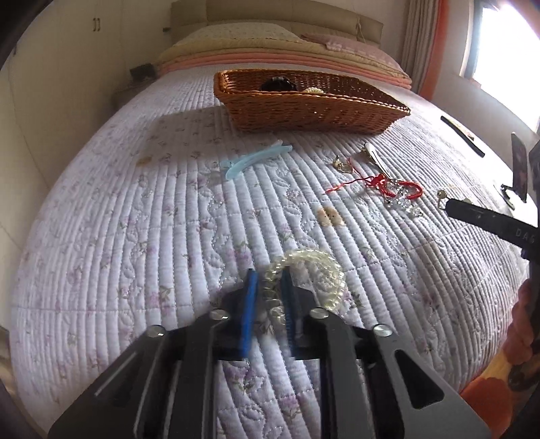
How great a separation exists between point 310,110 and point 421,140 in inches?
10.91

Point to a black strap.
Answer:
(462, 135)

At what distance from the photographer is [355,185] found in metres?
0.191

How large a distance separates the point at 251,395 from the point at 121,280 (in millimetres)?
111

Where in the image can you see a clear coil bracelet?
[321, 273]

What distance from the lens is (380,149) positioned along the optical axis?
0.249 m

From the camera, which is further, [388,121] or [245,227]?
[388,121]

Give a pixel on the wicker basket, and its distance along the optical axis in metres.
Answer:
(303, 108), 0.214 metres

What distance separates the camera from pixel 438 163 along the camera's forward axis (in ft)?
0.854

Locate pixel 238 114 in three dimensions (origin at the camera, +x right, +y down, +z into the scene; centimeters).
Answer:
(-3.7, -12.7, 21.8)

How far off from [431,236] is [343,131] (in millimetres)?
192

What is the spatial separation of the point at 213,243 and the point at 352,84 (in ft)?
1.343

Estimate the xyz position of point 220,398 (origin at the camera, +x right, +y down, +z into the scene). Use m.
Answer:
(-0.026, 0.092, 0.078)

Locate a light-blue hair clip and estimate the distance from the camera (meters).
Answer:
(250, 160), 0.193 meters

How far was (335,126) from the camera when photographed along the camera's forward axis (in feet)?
0.845

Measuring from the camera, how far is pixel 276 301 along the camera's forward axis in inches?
4.50

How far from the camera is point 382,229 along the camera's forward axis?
15.7cm

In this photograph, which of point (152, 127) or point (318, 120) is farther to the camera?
point (152, 127)

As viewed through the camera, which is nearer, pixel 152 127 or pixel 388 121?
pixel 388 121

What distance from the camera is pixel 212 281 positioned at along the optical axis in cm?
12.3

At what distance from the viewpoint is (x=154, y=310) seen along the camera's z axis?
105 mm
